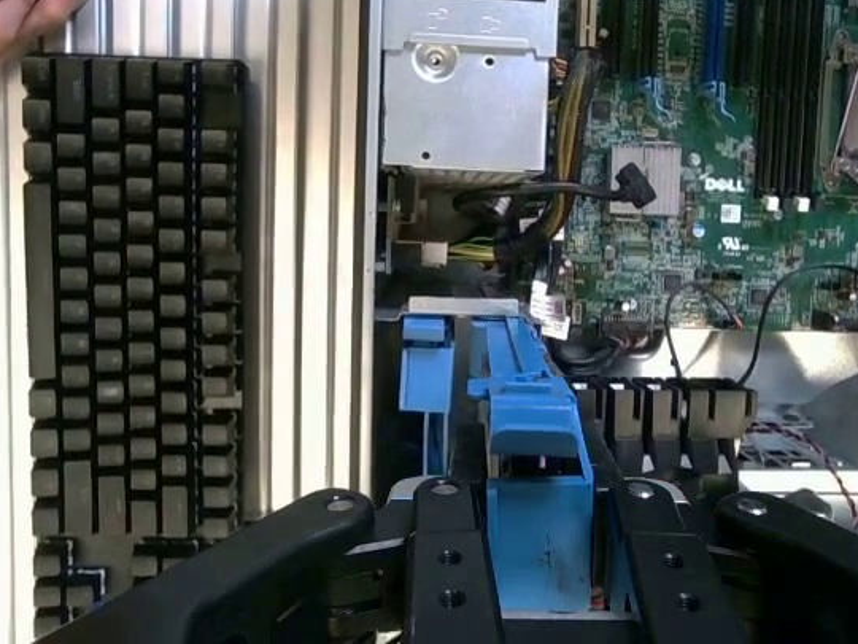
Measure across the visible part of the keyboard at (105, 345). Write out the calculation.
Actual span ≈ 12.0 cm
Edges: (29, 345), (242, 345)
Apparent span = 242 − 29 = 213 px
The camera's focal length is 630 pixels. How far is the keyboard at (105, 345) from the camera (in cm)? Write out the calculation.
Distance from the camera = focal length × actual span / apparent span = 630 × 12.0 / 213 = 35.5 cm
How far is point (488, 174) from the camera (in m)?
0.25
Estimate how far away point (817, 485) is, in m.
0.33
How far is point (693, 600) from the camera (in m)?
0.08
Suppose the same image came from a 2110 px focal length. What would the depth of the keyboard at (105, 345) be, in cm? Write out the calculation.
Distance from the camera = focal length × actual span / apparent span = 2110 × 12.0 / 213 = 118.9 cm
